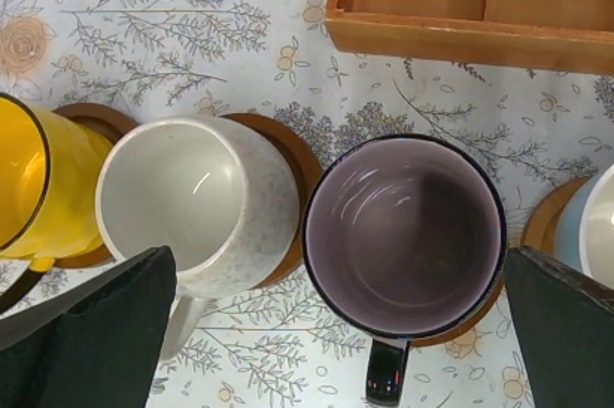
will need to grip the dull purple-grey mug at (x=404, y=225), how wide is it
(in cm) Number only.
8.6
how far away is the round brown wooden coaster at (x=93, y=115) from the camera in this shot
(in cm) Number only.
37.9
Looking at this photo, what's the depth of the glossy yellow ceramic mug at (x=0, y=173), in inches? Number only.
13.9
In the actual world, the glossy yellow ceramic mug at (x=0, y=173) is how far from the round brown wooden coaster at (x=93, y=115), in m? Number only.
0.065
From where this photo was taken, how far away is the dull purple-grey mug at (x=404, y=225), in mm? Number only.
336
